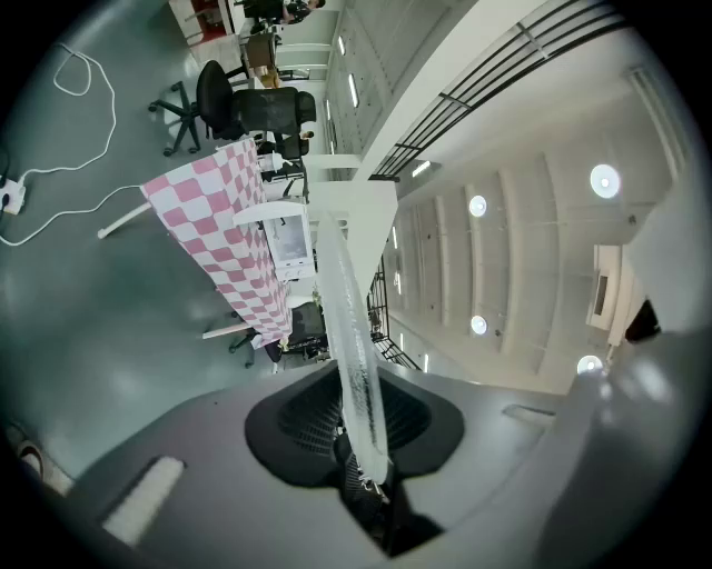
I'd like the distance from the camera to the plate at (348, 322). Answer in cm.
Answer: 10.2
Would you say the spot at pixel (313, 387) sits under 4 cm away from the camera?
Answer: No.
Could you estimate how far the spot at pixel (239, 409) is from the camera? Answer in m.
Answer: 0.051
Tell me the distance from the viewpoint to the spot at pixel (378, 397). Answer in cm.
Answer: 8.2
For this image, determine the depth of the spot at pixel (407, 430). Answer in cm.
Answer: 6.1
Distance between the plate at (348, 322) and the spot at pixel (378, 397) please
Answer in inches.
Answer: 1.9
